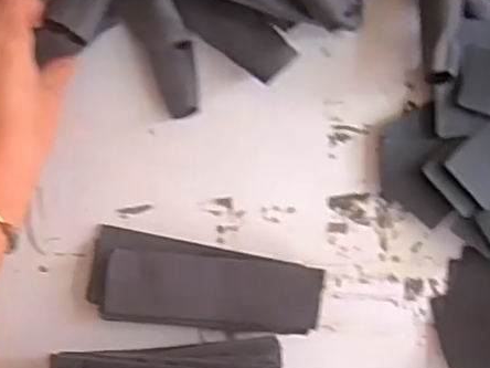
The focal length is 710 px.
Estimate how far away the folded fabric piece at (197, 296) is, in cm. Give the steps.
Opposite edges: (102, 284), (321, 301)
Actual span ≈ 15.6 cm
Span in pixels = √((321 - 102)² + (301 - 284)²) = 220 px
Distance from the camera = focal length · actual span / span in pixels = 710 · 15.6 / 220 = 50.3 cm
